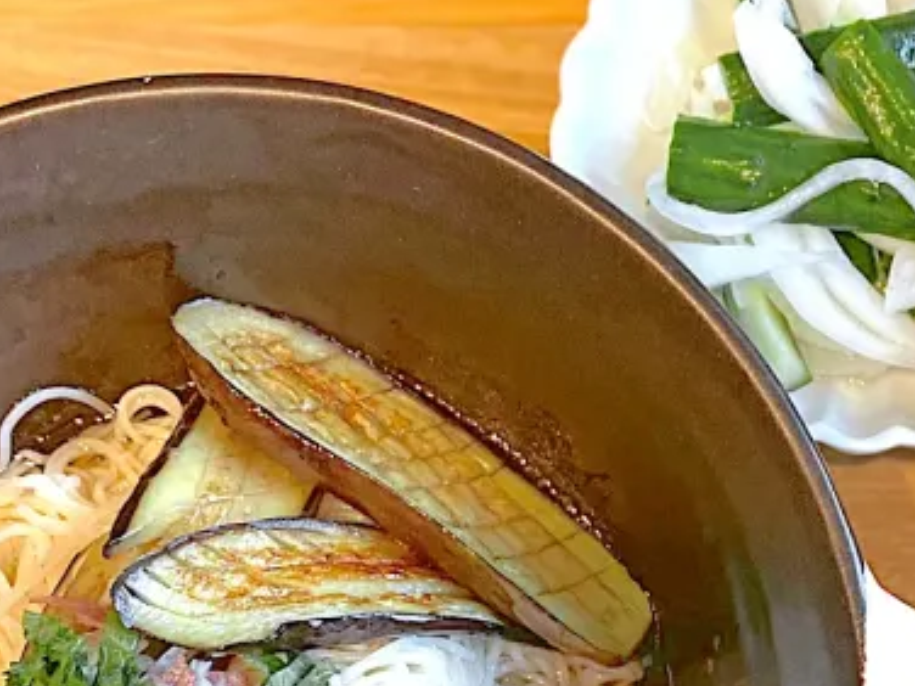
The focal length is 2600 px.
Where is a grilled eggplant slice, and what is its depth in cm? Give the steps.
Pixel: (414, 475)
Endpoints: (181, 305), (643, 636)
Size in the image = sqrt((643 - 181)^2 + (636 - 305)^2) = 568 px
Real size ≈ 8.4 cm
Depth = focal length * real size / size in the image = 2600 * 8.4 / 568 = 38.5 cm
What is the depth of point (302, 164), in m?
0.367
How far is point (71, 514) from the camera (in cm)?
40.1
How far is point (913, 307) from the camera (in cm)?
43.7
